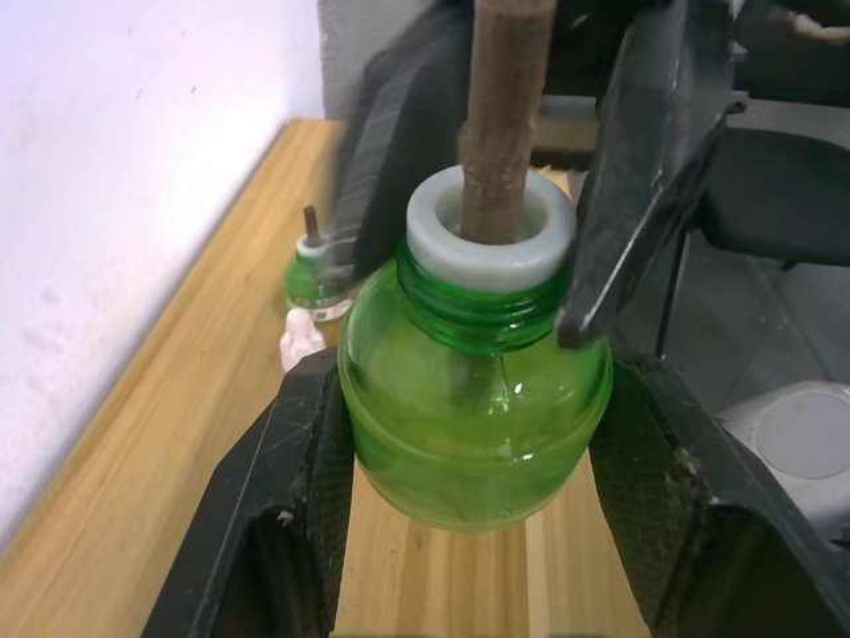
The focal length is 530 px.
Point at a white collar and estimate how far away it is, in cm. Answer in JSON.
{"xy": [490, 266], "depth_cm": 5.9}
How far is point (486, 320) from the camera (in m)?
0.07
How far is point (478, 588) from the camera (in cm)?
23.4
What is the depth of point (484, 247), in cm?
6.1
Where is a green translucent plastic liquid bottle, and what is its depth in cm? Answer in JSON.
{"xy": [478, 460], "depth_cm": 7.1}
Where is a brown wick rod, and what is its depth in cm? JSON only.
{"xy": [506, 106], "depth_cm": 5.4}
